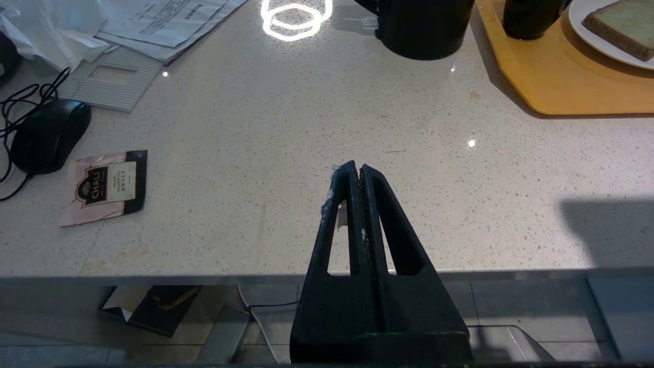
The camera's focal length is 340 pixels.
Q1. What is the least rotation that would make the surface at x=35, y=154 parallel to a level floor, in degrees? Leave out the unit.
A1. 20

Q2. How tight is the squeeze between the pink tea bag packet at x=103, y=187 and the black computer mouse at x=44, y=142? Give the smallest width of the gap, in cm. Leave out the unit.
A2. 0.9

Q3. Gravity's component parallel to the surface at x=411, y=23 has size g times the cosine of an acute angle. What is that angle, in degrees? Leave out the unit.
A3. 4

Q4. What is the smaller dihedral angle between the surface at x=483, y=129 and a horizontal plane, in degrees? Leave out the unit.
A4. 0

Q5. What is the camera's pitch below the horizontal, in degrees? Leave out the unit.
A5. 58

